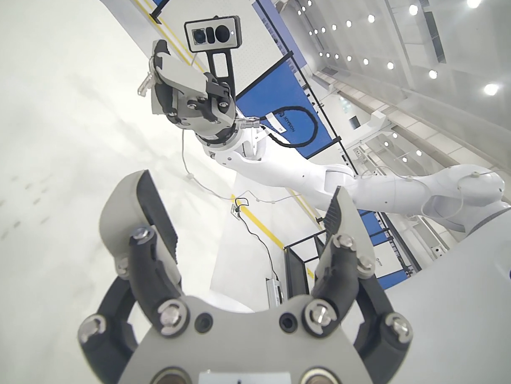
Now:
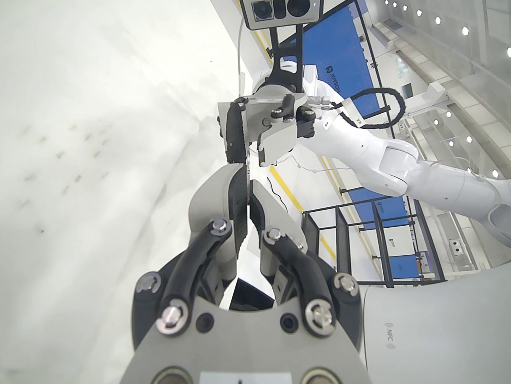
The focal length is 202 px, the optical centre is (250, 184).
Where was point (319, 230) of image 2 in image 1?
[304, 263]
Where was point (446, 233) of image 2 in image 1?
[426, 241]
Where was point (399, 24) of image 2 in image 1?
[335, 70]
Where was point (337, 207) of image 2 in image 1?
[315, 235]
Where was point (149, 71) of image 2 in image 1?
[94, 127]
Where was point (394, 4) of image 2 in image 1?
[327, 55]
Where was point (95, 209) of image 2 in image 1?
[33, 253]
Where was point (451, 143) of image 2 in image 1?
[404, 159]
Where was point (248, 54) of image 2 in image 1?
hidden
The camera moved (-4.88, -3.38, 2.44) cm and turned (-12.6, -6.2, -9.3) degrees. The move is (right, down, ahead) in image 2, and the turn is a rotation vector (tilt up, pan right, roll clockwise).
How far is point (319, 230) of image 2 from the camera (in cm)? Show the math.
In image 1: (304, 263)
Lens distortion: small
With the camera's turn undone = (304, 263) rotated by (12.6, 6.2, 9.3) degrees = (314, 226)
Shift in x = 314 − 319 = -5 px, too small to triangulate
Depth ≈ 249.3 cm
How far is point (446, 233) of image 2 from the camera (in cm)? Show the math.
In image 1: (426, 241)
Lens distortion: too large to triangulate
Depth ≈ 445.7 cm
